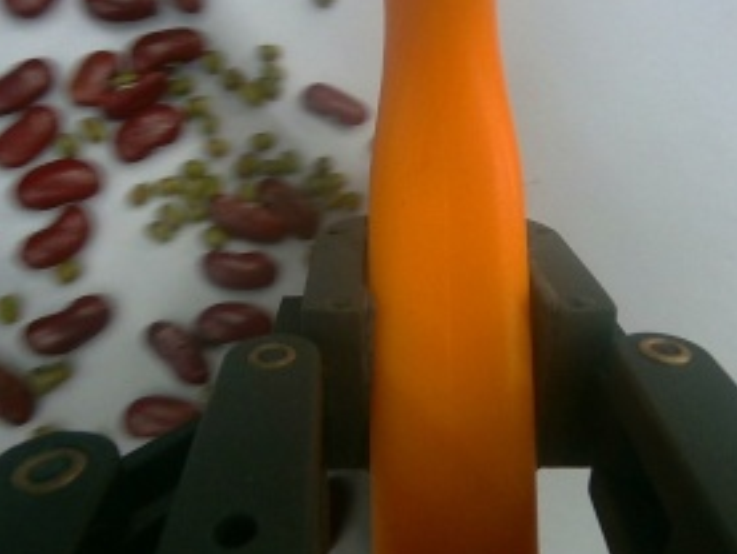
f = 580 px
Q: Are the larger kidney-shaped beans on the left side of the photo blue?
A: No, the larger kidney-shaped beans are dark red.
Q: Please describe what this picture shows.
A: The picture shows a dark gripper holding a smooth orange object above a white surface, with red beans and small green beans scattered on the left.
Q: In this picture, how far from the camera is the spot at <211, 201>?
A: Approximately 12.7 cm.
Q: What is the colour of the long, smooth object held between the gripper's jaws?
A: Bright orange.
